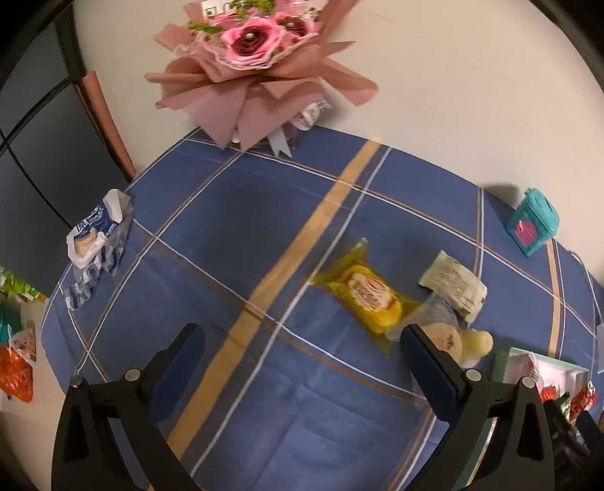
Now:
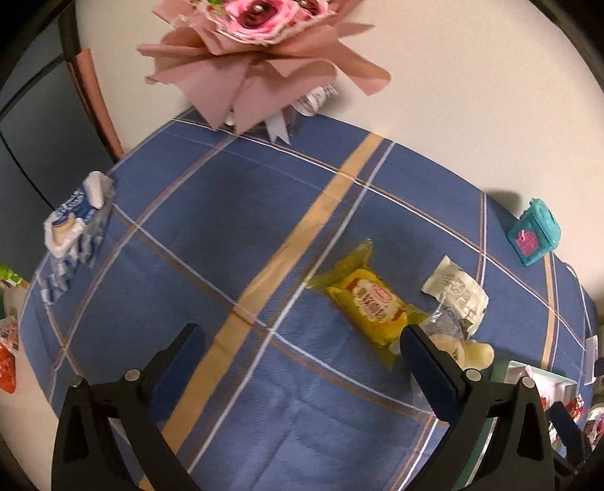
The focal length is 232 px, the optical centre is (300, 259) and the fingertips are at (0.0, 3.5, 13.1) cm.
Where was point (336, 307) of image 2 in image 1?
[338, 301]
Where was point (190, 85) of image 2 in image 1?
[195, 108]
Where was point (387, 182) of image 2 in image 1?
[384, 185]
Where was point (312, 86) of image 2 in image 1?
[306, 103]
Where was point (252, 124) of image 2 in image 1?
[256, 141]
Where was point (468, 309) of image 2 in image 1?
[465, 298]
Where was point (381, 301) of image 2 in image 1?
[375, 292]
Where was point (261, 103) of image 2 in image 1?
[261, 121]
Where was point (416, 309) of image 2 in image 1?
[411, 299]
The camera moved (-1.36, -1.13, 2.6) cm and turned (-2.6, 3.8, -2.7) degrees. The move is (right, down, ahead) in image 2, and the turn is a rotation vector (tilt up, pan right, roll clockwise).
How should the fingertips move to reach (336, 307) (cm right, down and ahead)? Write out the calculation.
Match in image 1: (338, 301)
Lens distortion: small
With the camera's turn undone = (338, 301) rotated by (2.6, -3.8, 2.7) degrees = (320, 291)
Parallax in x = 320 - 336 = -16 px
Pixels from centre = 320 - 300 = 20 px
Depth = (focal length × move right - pixels from centre × move ahead) / parallax = (232 × (-1.36) - 20 × 2.6) / (-16) = (-315.52 - 52) / (-16) = -367.52 / (-16) = 23.0 cm
Right of the camera = (x - centre x) × depth / focal length = (336 - 300) × 23.0 / 232 = 3.6 cm
Down from the camera = (y - centre y) × depth / focal length = (307 - 259) × 23.0 / 232 = 4.8 cm
Offset = (right, down, depth) - fingertips = (3.6, 4.8, 23.0) - (0.0, 3.5, 13.1) = (3.6, 1.3, 9.9) cm
Would the fingertips close on that exact spot? no
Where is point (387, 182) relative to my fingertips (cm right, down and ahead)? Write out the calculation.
Match in image 1: (384, 185)
Lens distortion: too large to triangulate
Depth ≈ 30.5 cm
Right of the camera ≈ 12.6 cm
Down from the camera ≈ -11.0 cm
Offset = (right, down, depth) - fingertips = (12.6, -11.0, 30.5) - (0.0, 3.5, 13.1) = (12.6, -14.5, 17.4) cm
Would the fingertips close on that exact spot? no
